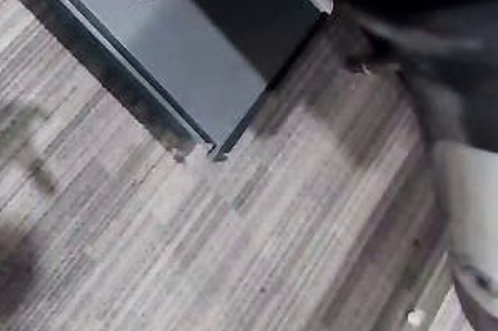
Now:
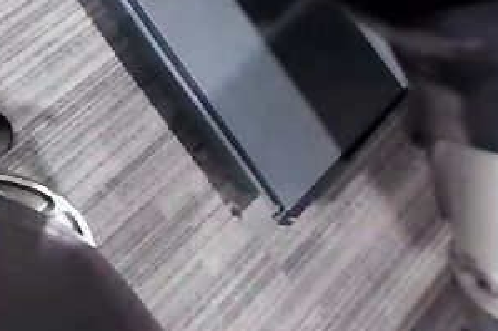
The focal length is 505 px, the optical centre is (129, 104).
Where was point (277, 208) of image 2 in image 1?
[210, 146]
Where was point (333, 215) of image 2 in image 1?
[276, 148]
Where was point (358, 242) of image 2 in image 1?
[304, 171]
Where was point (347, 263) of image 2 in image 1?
[295, 193]
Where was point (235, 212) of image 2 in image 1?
[179, 159]
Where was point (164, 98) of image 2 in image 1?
[91, 56]
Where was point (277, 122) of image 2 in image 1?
[199, 61]
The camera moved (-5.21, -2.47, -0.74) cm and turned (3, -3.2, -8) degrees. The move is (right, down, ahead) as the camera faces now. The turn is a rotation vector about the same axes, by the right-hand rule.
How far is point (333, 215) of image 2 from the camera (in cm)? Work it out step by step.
Match in image 1: (276, 148)
Lens distortion: small
Without the rotation = (276, 148) rotated by (-3, 3.2, 8) degrees = (299, 198)
Parallax in x = 299 - 333 = -34 px
Pixels from centre = 299 - 129 = 170 px
Depth = (focal length * move right - pixels from centre * move ahead) / parallax = (505 * (-5.21) - 170 * (-0.74)) / (-34) = (-2631.05 - (-125.8)) / (-34) = -2505.25 / (-34) = 73.7 cm
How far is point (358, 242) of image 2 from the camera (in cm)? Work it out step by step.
Match in image 1: (304, 171)
Lens distortion: small
Without the rotation = (304, 171) rotated by (-3, 3.2, 8) degrees = (325, 226)
Parallax in x = 325 - 358 = -33 px
Pixels from centre = 325 - 129 = 196 px
Depth = (focal length * move right - pixels from centre * move ahead) / parallax = (505 * (-5.21) - 196 * (-0.74)) / (-33) = (-2631.05 - (-145.04)) / (-33) = -2486.01 / (-33) = 75.3 cm
